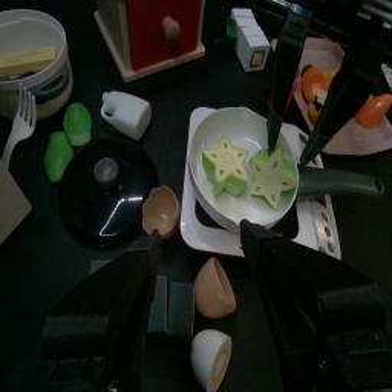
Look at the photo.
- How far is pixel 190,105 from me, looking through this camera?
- Around 14.0 inches.
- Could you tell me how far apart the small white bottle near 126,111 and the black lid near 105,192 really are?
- Around 3.4 inches.
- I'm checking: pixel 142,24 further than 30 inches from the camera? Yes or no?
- No.
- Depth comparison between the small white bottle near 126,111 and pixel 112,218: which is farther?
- The small white bottle near 126,111.
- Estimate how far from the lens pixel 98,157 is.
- Around 11.3 inches.
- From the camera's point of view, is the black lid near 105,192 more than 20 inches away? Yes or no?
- No.
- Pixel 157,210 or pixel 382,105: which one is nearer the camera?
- Pixel 157,210.
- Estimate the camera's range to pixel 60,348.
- Around 2.7 inches.
